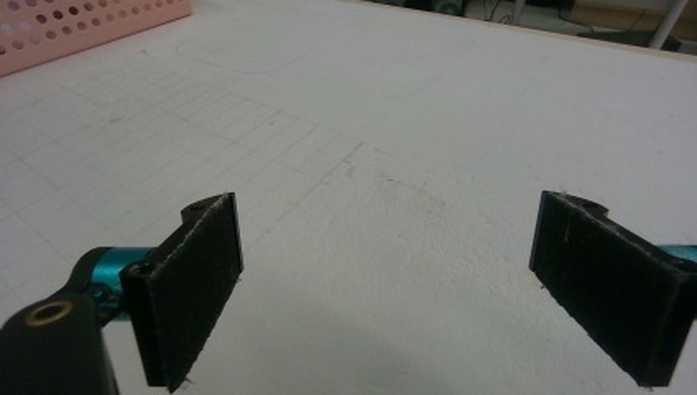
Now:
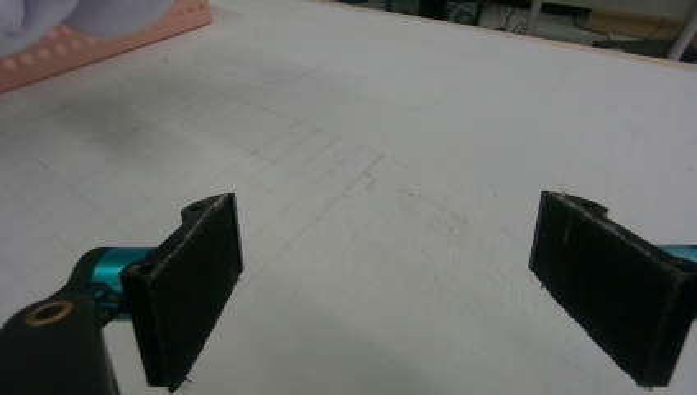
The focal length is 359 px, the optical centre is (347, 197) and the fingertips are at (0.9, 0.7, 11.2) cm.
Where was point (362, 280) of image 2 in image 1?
[341, 263]
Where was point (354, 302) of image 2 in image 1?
[332, 284]
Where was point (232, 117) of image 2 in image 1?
[212, 108]
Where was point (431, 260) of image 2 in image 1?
[409, 243]
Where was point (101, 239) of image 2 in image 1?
[78, 230]
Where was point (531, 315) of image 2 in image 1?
[506, 294]
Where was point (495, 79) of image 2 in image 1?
[475, 67]
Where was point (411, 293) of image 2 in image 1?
[389, 275]
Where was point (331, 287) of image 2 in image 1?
[310, 270]
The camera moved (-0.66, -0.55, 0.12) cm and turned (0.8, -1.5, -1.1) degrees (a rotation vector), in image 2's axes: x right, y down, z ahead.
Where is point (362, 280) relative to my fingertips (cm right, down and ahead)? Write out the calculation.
Match in image 1: (341, 263)
Lens distortion: small
Corrected for the turn = (341, 263) rotated by (-0.8, 1.5, 1.1) degrees = (349, 268)
Disparity in x = 349 - 362 = -13 px
Pixels from centre = 349 - 347 = 2 px
Depth = (focal length * move right - pixels from centre * move ahead) / disparity = (359 * (-0.66) - 2 * 0.12) / (-13) = (-236.94 - 0.24) / (-13) = -237.18 / (-13) = 18.2 cm
Right of the camera = (x - centre x) * depth / focal length = (362 - 347) * 18.2 / 359 = 0.8 cm
Down from the camera = (y - centre y) * depth / focal length = (280 - 197) * 18.2 / 359 = 4.2 cm
Offset = (right, down, depth) - fingertips = (0.8, 4.2, 18.2) - (0.9, 0.7, 11.2) = (-0.1, 3.5, 7.0) cm
Is that point where the fingertips would close? no
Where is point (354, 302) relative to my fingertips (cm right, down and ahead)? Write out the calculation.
Match in image 1: (332, 284)
Lens distortion: small
Corrected for the turn = (332, 284) rotated by (-0.8, 1.5, 1.1) degrees = (340, 289)
Disparity in x = 340 - 354 = -14 px
Pixels from centre = 340 - 347 = -7 px
Depth = (focal length * move right - pixels from centre * move ahead) / disparity = (359 * (-0.66) - (-7) * 0.12) / (-14) = (-236.94 - (-0.84)) / (-14) = -236.1 / (-14) = 16.9 cm
Right of the camera = (x - centre x) * depth / focal length = (354 - 347) * 16.9 / 359 = 0.3 cm
Down from the camera = (y - centre y) * depth / focal length = (302 - 197) * 16.9 / 359 = 4.9 cm
Offset = (right, down, depth) - fingertips = (0.3, 4.9, 16.9) - (0.9, 0.7, 11.2) = (-0.6, 4.2, 5.7) cm
Is that point where the fingertips would close? no
